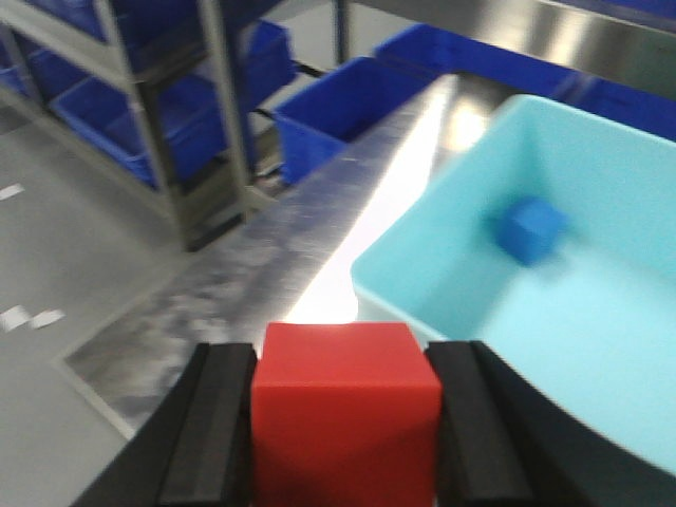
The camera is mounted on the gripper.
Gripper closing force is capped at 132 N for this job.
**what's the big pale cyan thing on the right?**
It's an open tub.

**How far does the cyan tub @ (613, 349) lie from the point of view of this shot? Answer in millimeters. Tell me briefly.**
Somewhere near 360 mm.

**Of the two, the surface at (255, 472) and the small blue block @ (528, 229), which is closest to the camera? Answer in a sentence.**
That's the surface at (255, 472).

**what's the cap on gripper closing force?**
The closing force is capped at 132 N.

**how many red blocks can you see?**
There is one red block.

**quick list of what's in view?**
A red block at the gripper, a light blue tub with a small blue block in it, dark blue bins, and metal shelving.

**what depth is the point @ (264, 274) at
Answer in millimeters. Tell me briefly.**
Somewhere near 411 mm.

